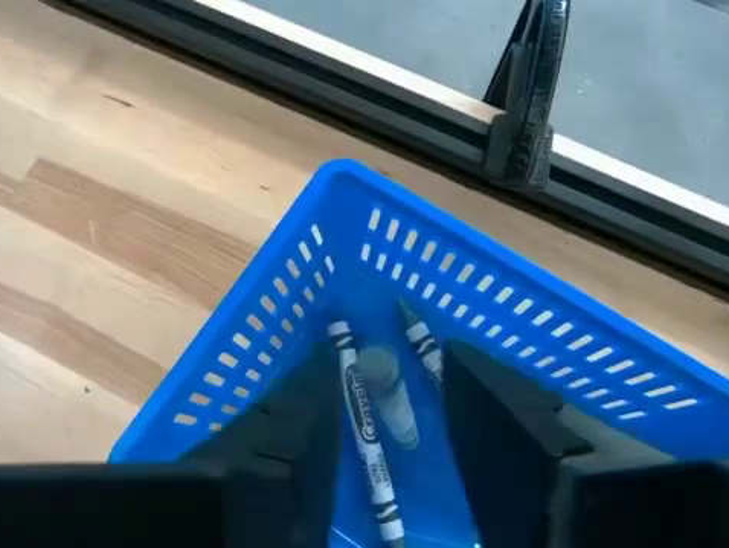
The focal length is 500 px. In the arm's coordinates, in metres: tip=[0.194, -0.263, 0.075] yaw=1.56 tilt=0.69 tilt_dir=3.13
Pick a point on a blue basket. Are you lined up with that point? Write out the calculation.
Blue basket: pixel (496, 306)
Where the gripper would land, going straight down: (382, 393)
Offset right in the picture ≈ 0.039 m
Offset up in the picture ≈ 0.026 m
Picture right, in the arm's axes = (cos(yaw), sin(yaw)) = (cos(1.56), sin(1.56)) = (0.011, 1.000)
Picture up, in the arm's axes = (-sin(yaw), cos(yaw)) = (-1.000, 0.011)
Move = offset right * picture right + offset up * picture up = 0.039 * (0.011, 1.000) + 0.026 * (-1.000, 0.011) = (-0.026, 0.039) m
Goal = tip + move = (0.194, -0.263) + (-0.026, 0.039) = (0.168, -0.224) m
Length of the move = sqrt((-0.026)^2 + 0.039^2) = 0.047 m
Lined up (within 0.02 m)? 0.047 >= 0.02, so no
